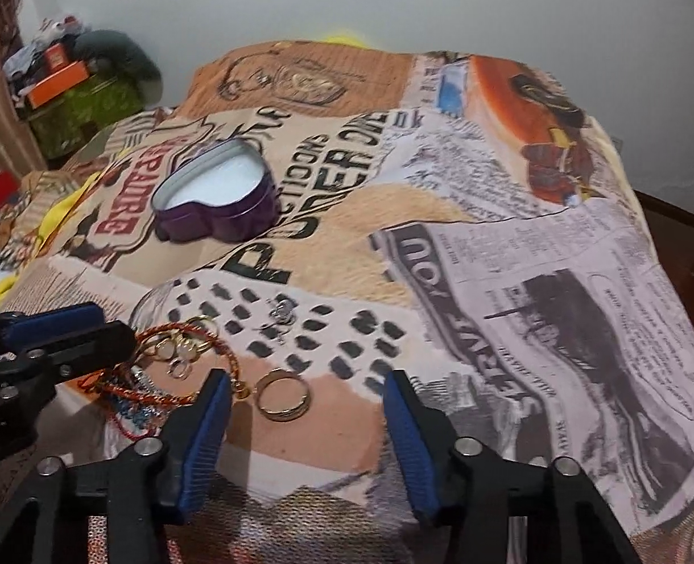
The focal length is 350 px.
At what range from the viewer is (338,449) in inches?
4.29

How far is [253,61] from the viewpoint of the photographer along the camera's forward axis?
0.529 meters

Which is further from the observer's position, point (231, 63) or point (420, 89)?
point (420, 89)

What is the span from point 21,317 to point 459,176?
31.1 centimetres

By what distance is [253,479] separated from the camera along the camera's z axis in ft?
0.326

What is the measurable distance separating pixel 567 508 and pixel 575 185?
12.95 inches

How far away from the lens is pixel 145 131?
85.0cm

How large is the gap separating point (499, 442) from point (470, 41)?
1407 millimetres

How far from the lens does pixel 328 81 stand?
1.720ft

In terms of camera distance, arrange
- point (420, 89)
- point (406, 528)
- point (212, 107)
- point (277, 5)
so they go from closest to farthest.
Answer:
point (406, 528) < point (212, 107) < point (420, 89) < point (277, 5)

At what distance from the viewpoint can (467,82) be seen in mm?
562

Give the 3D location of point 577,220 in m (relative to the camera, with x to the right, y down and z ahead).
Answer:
(0.200, -0.053, 0.252)

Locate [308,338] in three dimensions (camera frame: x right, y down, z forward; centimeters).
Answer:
(-1.7, 2.5, 15.2)

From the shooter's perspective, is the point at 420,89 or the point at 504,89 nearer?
the point at 504,89

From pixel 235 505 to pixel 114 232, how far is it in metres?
0.264

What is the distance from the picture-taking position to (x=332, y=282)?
0.586ft

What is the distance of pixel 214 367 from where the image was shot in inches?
5.57

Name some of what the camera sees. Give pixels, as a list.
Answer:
- gold ring (283, 399)
